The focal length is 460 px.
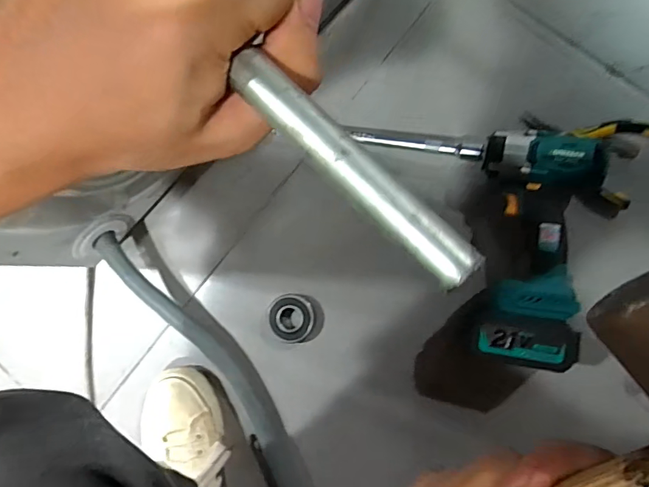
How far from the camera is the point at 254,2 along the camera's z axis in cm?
12.3

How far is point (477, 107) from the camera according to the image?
1.874 feet

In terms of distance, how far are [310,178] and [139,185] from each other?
0.664 feet

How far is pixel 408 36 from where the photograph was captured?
0.591 meters

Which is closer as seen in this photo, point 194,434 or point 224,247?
point 194,434

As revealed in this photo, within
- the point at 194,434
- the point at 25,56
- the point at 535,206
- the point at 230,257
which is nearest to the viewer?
the point at 25,56

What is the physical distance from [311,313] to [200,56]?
1.565 ft

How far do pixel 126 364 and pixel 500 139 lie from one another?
1.810 ft

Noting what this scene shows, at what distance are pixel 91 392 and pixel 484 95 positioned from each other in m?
0.638

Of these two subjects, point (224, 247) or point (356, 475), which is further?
point (224, 247)

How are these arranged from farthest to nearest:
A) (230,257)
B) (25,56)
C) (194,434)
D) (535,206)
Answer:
(230,257) → (194,434) → (535,206) → (25,56)

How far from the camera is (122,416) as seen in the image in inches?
24.53

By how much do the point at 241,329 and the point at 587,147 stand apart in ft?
1.513

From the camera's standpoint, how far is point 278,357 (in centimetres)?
59.6

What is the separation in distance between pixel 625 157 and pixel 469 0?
0.273 metres

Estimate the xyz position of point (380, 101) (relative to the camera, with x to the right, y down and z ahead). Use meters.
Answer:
(0.072, -0.183, 0.593)

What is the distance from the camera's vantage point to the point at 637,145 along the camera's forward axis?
0.516m

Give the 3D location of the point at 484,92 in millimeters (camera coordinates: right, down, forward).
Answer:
(200, -189, 569)

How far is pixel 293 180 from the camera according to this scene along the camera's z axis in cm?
60.2

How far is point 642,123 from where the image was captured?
0.498 meters

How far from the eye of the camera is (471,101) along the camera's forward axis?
57.4 centimetres

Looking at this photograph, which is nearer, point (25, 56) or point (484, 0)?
point (25, 56)

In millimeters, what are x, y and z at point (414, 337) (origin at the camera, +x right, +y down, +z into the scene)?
(111, 115, 563)
